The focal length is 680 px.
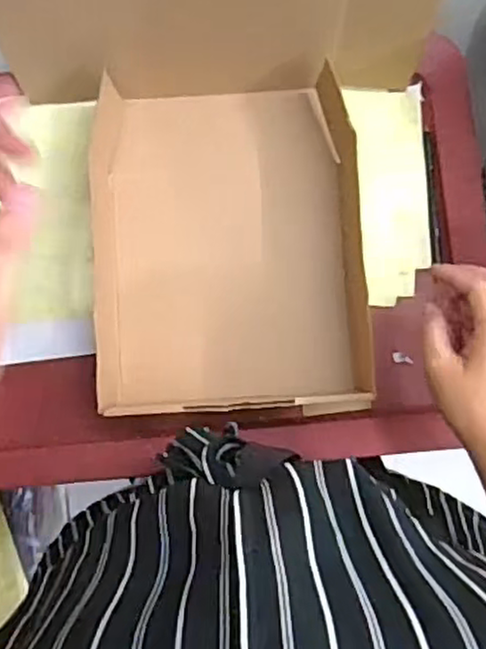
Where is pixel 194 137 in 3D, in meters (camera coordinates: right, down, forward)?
(-0.044, -0.170, 0.610)

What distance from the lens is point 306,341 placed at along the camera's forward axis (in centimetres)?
59.1

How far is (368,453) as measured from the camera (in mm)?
593

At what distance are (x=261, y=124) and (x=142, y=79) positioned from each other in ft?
0.367

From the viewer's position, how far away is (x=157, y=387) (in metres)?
0.580

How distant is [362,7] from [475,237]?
0.706 ft

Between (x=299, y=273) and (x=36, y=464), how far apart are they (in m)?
0.286

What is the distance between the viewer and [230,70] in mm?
589

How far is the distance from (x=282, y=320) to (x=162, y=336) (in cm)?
10.7

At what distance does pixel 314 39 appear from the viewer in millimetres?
553

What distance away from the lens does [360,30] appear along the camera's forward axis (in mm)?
541

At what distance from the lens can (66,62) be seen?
1.842ft

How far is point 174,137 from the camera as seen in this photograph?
60.8 cm

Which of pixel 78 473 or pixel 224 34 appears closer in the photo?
pixel 224 34

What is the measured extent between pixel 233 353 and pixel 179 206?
0.467 ft

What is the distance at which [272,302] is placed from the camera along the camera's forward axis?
0.603m

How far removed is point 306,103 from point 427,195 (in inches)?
5.37

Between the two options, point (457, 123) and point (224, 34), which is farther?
point (457, 123)

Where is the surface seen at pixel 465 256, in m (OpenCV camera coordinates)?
(0.194, -0.059, 0.594)

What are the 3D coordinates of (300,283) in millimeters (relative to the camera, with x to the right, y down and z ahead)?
(51, -36, 602)
